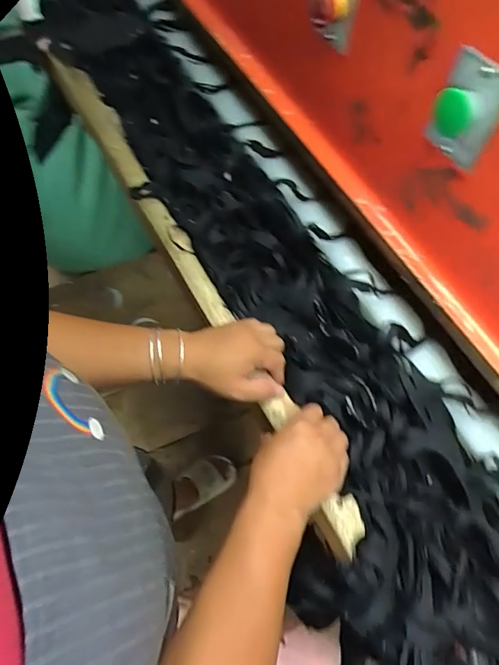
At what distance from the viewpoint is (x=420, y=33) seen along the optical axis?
1.286ft

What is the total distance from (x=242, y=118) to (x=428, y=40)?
1.213ft

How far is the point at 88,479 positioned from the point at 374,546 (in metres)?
0.28

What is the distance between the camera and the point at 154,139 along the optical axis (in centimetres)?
65.9

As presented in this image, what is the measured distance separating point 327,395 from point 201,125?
0.48m

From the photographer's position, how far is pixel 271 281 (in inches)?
22.32

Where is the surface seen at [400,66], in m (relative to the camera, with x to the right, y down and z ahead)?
(0.153, -0.270, 0.435)

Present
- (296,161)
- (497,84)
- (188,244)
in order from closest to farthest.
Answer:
(497,84) → (188,244) → (296,161)

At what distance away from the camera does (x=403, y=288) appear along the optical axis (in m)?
0.57

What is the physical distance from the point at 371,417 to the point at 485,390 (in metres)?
0.14

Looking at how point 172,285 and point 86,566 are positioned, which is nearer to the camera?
point 86,566

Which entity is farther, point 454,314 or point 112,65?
point 112,65

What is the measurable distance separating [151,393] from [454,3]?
127.5 centimetres

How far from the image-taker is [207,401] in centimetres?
142.7

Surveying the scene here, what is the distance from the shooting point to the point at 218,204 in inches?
23.95

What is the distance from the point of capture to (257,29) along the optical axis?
0.66 metres

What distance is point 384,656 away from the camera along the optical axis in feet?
1.40

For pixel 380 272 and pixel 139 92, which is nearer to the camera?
pixel 380 272

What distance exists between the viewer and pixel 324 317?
0.57 metres

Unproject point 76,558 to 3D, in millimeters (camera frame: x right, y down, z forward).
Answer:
(-93, 121, 228)

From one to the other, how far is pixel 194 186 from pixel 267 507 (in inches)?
17.53

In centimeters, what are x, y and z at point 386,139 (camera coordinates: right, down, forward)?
(17.3, -24.4, 54.0)

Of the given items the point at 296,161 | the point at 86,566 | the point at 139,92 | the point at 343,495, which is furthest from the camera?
the point at 139,92
